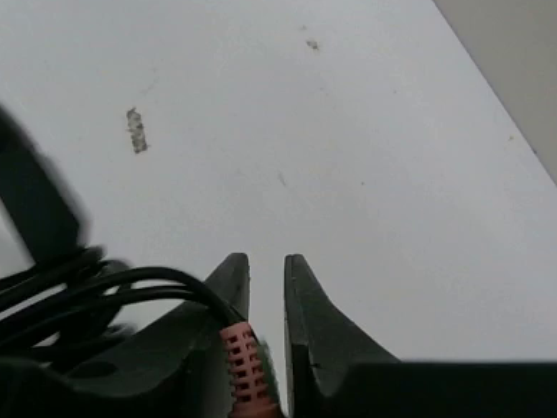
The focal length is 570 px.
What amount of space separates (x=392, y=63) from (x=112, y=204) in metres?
0.274

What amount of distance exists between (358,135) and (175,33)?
0.168 metres

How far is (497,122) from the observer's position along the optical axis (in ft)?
1.792

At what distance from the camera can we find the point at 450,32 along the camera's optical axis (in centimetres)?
53.2

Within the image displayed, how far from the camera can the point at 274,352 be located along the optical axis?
41.5cm

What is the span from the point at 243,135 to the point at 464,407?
0.399 m

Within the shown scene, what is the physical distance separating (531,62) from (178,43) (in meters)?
0.315

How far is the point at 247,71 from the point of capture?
1.416ft

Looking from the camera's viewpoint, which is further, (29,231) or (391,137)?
(391,137)

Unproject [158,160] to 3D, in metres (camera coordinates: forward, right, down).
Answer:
(0.393, -0.083, -0.034)

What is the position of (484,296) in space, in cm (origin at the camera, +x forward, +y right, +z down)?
(51.3, 18.8, 8.0)

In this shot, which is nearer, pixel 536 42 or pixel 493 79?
pixel 536 42

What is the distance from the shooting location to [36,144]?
359mm

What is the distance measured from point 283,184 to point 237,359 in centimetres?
33.7

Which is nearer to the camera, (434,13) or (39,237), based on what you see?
(39,237)

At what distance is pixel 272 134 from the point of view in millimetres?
435

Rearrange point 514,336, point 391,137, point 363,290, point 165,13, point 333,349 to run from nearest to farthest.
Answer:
point 333,349 < point 165,13 < point 363,290 < point 391,137 < point 514,336

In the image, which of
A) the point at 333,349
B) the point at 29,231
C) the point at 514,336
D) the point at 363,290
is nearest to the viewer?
the point at 333,349

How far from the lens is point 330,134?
0.459m

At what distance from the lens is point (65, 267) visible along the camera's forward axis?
116mm

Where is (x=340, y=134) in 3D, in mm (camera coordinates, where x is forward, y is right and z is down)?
(463, 51, -62)

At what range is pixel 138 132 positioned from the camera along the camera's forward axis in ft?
1.276

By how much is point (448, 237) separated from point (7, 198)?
44.3 centimetres
